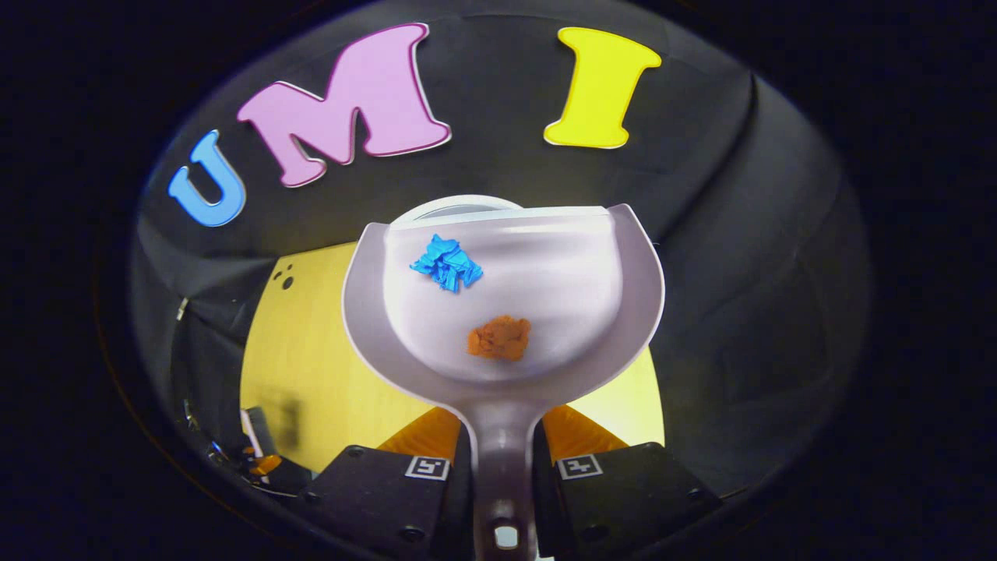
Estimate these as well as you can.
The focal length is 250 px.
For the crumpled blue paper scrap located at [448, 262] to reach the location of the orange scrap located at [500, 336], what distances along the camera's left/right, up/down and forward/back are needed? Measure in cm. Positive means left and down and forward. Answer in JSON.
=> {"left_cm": -3.5, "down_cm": 5.3, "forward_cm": -1.5}
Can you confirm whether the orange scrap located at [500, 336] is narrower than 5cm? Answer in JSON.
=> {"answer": true}
